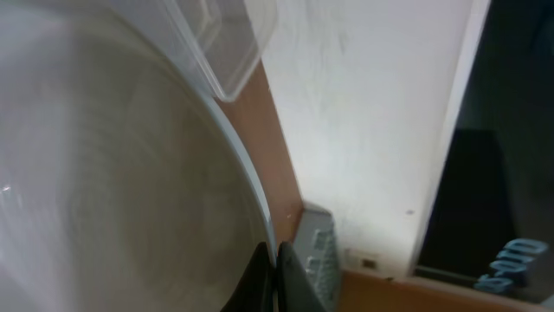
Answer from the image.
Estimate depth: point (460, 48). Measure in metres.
around 0.441m
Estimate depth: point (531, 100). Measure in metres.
around 0.490m
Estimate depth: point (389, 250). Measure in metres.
around 1.011m
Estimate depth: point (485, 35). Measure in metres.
around 0.431m
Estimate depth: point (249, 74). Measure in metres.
around 0.337m
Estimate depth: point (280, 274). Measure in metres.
around 0.070m
